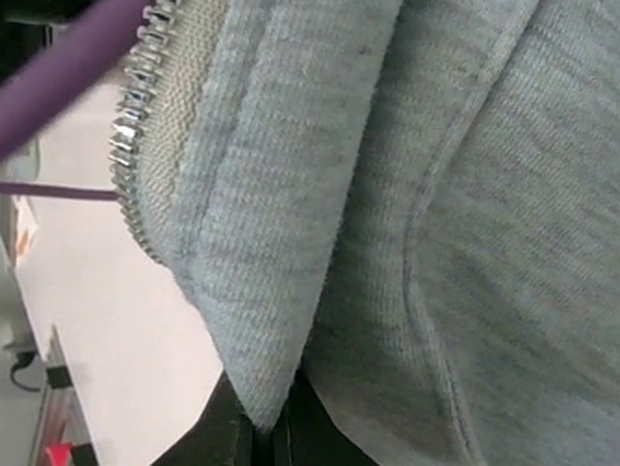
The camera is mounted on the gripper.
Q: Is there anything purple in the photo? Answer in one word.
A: Yes
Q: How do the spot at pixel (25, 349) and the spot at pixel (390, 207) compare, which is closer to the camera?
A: The spot at pixel (390, 207) is the nearer one.
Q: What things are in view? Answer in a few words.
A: Grey zippered fabric, purple cords, black gripper tips, pale surface
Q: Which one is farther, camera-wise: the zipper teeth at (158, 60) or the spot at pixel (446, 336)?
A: The spot at pixel (446, 336) is more distant.
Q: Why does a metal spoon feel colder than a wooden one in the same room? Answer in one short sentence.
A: Metal conducts heat away from your hand faster than wood does.
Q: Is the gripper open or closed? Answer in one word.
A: Closed
